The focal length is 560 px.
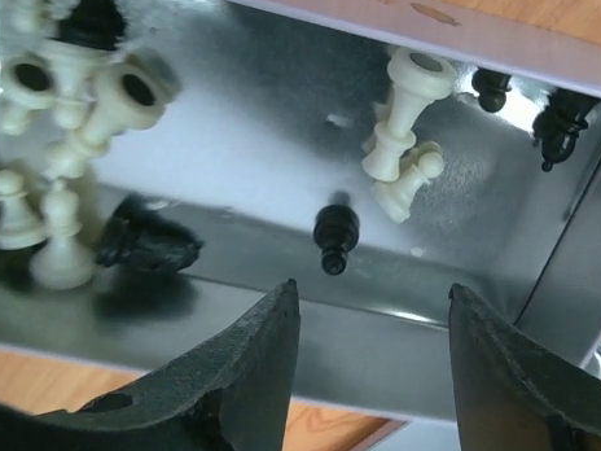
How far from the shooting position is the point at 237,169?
191mm

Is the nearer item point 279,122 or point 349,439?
point 279,122

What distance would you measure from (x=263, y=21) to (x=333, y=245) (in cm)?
7.1

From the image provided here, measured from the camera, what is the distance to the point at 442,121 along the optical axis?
0.17 meters

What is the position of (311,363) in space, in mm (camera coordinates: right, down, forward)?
(4, 47, 191)

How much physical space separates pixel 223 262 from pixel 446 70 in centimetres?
11.0

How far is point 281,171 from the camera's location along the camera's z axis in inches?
7.47

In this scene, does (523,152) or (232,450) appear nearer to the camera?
(232,450)

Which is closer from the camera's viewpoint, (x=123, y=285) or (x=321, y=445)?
(x=123, y=285)

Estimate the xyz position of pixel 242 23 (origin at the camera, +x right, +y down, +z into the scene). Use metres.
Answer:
(-0.016, -0.058, 0.164)

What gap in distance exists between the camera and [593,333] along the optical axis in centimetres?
15.2

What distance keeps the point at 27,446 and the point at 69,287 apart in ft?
0.56

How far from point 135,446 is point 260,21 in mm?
138

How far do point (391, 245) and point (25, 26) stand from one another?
0.13m

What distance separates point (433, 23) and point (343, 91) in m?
0.05

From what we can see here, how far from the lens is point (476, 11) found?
15.4 cm

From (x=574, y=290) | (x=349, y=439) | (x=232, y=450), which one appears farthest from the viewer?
(x=349, y=439)

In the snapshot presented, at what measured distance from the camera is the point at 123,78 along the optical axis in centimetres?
16.5

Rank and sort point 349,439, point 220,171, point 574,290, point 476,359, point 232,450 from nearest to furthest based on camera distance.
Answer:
1. point 232,450
2. point 476,359
3. point 574,290
4. point 220,171
5. point 349,439

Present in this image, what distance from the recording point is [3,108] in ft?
0.59

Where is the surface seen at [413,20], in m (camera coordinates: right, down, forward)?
(0.026, -0.047, 0.127)

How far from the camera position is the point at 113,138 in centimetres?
19.0

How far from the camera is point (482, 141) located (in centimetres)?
17.5
